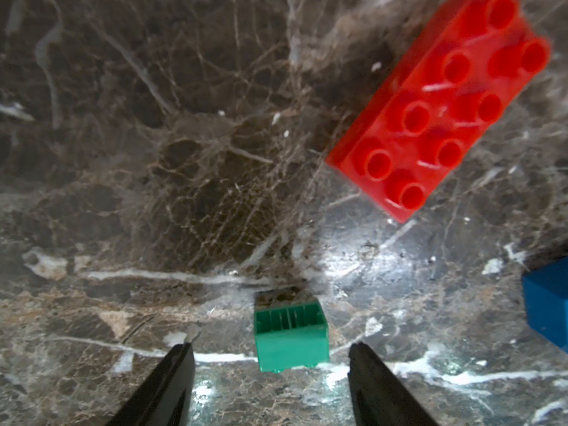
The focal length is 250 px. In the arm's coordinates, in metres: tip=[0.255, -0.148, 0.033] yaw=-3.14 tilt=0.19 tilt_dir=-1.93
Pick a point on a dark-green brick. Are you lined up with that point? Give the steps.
Dark-green brick: pixel (288, 334)
Where the gripper would land: (268, 336)
Error right in the image ≈ 0.009 m
Error up in the image ≈ 0.000 m
Image right, in the arm's axes = (cos(yaw), sin(yaw)) = (cos(-3.14), sin(-3.14)) = (-1.000, -0.002)
Image up, in the arm's axes = (-sin(yaw), cos(yaw)) = (0.002, -1.000)
Move = error right * image right + error up * image up = 0.009 * (-1.000, -0.002) + 0.000 * (0.002, -1.000) = (-0.009, 0.000) m
Goal = tip + move = (0.255, -0.148) + (-0.009, 0.000) = (0.246, -0.148) m
Distance to move = sqrt((-0.009)^2 + 0.000^2) = 0.009 m
Lined up (within 0.02 m)? 0.009 < 0.02, so yes
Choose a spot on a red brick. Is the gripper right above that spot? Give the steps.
Red brick: pixel (432, 108)
Where the gripper would land: (268, 336)
Error right in the image ≈ 0.052 m
Error up in the image ≈ 0.083 m
Image right, in the arm's axes = (cos(yaw), sin(yaw)) = (cos(-3.14), sin(-3.14)) = (-1.000, -0.002)
Image up, in the arm's axes = (-sin(yaw), cos(yaw)) = (0.002, -1.000)
Move = error right * image right + error up * image up = 0.052 * (-1.000, -0.002) + 0.083 * (0.002, -1.000) = (-0.052, -0.083) m
Goal = tip + move = (0.255, -0.148) + (-0.052, -0.083) = (0.203, -0.231) m
Distance to move = sqrt((-0.052)^2 + (-0.083)^2) = 0.098 m
Lined up (within 0.02 m)? 0.098 >= 0.02, so no
